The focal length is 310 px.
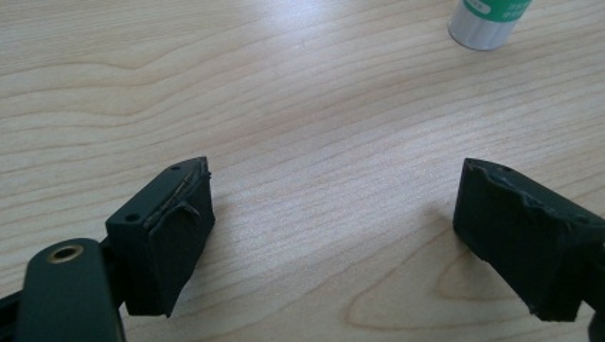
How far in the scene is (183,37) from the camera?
14.0 cm

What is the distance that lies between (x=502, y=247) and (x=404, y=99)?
6.9cm

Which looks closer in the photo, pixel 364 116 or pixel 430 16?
pixel 364 116

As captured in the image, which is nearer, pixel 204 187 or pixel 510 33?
pixel 204 187

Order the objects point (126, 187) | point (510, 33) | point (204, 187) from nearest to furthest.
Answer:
1. point (204, 187)
2. point (126, 187)
3. point (510, 33)

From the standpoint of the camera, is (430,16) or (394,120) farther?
(430,16)

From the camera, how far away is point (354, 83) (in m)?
0.128

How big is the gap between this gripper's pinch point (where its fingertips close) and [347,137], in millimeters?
21

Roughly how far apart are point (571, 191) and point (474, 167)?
5.6 centimetres

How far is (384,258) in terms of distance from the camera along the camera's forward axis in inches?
3.80

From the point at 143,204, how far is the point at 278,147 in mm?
56

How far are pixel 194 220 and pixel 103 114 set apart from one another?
0.242 feet

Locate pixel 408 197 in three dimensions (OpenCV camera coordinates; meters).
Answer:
(0.036, 0.009, 0.105)

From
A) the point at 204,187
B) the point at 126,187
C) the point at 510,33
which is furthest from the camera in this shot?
the point at 510,33

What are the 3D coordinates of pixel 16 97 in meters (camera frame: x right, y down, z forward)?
(-0.116, -0.030, 0.125)

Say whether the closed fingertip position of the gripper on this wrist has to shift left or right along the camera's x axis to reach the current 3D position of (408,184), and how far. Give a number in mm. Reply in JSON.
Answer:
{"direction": "right", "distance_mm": 27}

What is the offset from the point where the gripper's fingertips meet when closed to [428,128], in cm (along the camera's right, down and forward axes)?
(3.8, -2.4, 0.4)

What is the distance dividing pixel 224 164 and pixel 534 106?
0.402ft

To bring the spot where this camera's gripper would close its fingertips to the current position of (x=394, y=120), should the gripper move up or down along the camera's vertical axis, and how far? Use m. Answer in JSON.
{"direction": "up", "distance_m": 0.027}

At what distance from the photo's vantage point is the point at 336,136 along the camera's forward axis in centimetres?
11.6

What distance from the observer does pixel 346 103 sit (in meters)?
0.123

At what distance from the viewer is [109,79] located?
129mm

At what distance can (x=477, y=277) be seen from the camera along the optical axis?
94mm

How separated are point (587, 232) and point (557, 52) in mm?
118

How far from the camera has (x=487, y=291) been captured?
9.2cm

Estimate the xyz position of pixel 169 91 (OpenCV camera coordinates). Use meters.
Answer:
(-0.055, -0.032, 0.126)

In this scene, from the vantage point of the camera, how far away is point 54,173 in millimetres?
110
